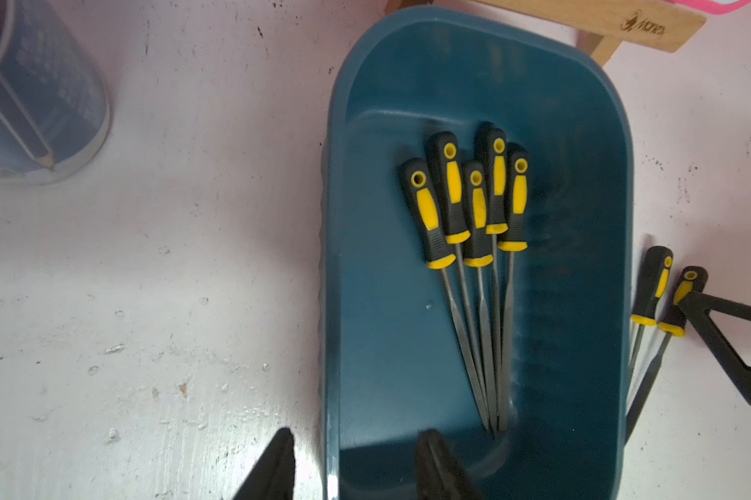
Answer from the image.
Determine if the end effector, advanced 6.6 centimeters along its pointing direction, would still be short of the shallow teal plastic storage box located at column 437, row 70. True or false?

True

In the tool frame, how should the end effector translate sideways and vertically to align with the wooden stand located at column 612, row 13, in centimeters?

14.0 centimeters right, then 11.9 centimeters up

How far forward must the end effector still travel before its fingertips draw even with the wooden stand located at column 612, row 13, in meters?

0.155 meters

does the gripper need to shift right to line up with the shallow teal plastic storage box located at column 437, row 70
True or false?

True

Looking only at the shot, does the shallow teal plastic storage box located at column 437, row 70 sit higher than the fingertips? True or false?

True

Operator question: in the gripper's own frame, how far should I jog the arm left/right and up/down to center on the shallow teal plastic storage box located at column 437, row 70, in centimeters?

4.2 centimeters right, then 9.2 centimeters up

